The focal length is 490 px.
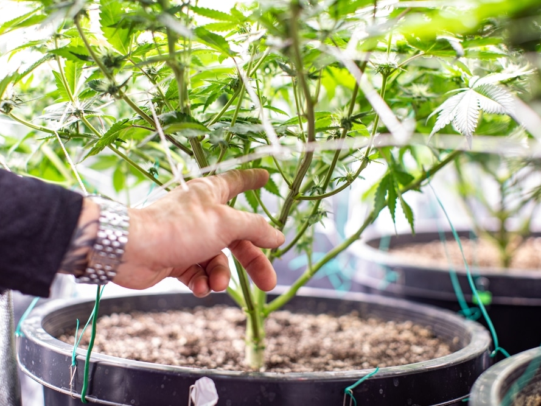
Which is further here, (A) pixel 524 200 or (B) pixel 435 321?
(A) pixel 524 200

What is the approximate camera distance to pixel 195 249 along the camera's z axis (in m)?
0.40

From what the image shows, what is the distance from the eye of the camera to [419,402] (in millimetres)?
491

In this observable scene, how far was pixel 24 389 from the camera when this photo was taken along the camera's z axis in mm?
1152

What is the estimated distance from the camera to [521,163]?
74 centimetres

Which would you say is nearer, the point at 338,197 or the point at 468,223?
the point at 468,223

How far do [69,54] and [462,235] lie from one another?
4.49 ft

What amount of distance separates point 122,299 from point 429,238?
0.99 metres

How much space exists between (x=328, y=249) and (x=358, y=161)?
5.15 feet

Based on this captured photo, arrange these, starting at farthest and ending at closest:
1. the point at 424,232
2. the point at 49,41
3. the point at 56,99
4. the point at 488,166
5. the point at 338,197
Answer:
1. the point at 338,197
2. the point at 424,232
3. the point at 488,166
4. the point at 56,99
5. the point at 49,41

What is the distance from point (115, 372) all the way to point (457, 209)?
165 centimetres

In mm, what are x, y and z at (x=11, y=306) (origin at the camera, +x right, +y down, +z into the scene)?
(-286, 114, 547)

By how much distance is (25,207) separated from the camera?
374 millimetres

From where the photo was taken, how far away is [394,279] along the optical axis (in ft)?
3.51

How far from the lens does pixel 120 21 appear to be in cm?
37

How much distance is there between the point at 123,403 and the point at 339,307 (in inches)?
18.4

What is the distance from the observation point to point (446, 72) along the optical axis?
0.58m

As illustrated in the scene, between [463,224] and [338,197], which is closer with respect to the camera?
[463,224]

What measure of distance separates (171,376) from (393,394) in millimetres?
216

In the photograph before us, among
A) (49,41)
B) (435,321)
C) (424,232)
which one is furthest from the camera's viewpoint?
(424,232)

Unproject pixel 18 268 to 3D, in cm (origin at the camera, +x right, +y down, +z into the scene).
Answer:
(-19, 5, 38)

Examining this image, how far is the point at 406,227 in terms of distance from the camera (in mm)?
1785

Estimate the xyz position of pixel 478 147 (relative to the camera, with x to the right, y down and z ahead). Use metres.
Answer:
(0.26, -0.07, 0.61)
